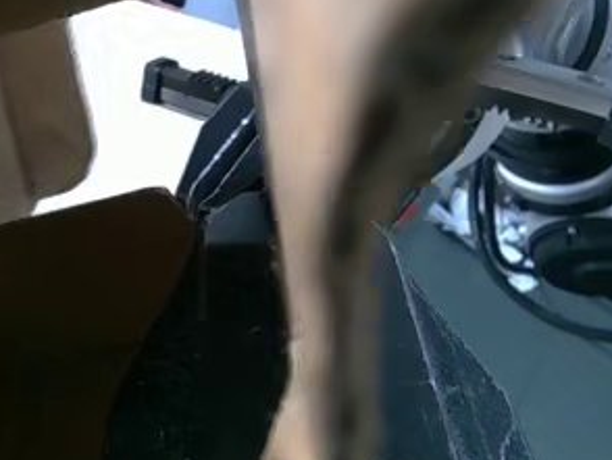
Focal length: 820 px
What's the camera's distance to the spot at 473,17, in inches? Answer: The spot at 473,17 sits about 2.5 in away.
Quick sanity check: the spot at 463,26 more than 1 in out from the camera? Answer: Yep
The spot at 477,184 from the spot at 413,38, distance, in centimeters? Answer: I get 31.0 cm.
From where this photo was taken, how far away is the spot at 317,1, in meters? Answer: The camera is 0.070 m from the spot at 317,1.
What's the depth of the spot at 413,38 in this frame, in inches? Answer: 2.5 in.
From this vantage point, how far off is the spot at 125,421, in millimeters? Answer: 67 mm or so.
